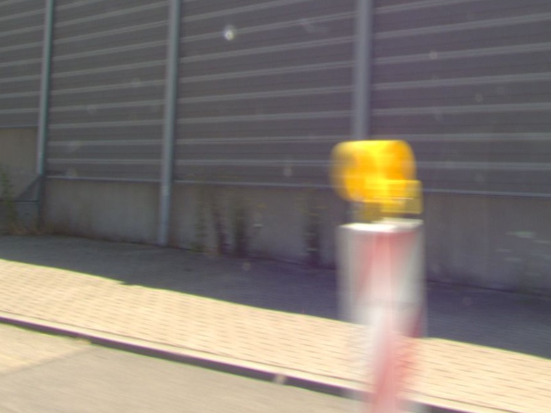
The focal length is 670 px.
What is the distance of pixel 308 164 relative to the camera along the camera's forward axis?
9.63 metres

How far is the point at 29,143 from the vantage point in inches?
579

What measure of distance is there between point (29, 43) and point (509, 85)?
36.1 feet

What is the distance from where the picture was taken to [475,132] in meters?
7.83

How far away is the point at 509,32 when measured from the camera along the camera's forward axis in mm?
7463

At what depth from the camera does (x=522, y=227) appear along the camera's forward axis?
7.34 m

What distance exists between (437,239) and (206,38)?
5311mm

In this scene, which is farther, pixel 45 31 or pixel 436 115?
pixel 45 31

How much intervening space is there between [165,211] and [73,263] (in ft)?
6.29

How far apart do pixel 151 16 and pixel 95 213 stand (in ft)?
12.0

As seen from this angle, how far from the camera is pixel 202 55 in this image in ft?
36.7

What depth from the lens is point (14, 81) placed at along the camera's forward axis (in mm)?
15366

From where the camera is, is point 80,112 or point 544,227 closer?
point 544,227

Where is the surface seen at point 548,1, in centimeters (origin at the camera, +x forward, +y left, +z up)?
(712, -308, 222)

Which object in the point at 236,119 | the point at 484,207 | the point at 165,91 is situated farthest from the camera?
the point at 165,91

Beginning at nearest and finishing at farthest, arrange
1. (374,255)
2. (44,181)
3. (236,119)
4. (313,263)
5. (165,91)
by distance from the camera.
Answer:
(374,255), (313,263), (236,119), (165,91), (44,181)

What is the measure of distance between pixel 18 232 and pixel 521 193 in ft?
32.6

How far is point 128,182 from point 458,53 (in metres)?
6.79

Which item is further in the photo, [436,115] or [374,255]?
[374,255]

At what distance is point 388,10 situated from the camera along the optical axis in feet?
28.4

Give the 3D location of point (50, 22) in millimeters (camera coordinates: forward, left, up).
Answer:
(14290, 4514, 3629)

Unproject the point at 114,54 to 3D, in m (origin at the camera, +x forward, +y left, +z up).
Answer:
(12.91, 2.93, 2.73)

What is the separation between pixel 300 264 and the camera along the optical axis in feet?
31.6
